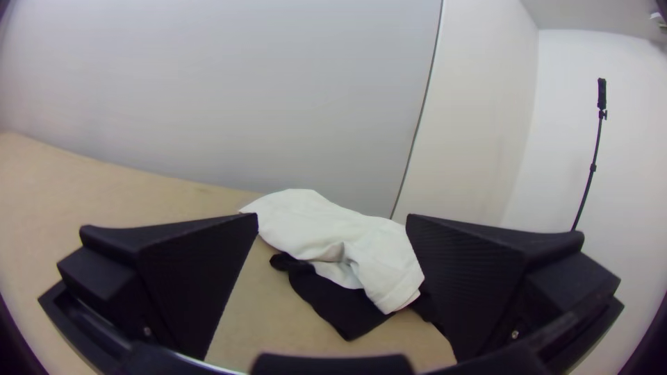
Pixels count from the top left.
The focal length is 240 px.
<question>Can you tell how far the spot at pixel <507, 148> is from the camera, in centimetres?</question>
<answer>102.8 cm</answer>
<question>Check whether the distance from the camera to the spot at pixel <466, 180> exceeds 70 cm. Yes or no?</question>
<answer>Yes</answer>
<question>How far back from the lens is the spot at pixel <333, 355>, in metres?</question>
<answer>0.174 m</answer>
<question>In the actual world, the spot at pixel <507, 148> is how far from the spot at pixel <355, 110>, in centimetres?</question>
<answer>93.7 cm</answer>
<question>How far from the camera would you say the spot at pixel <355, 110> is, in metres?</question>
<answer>0.670 m</answer>
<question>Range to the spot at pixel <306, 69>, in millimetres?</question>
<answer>587 mm</answer>
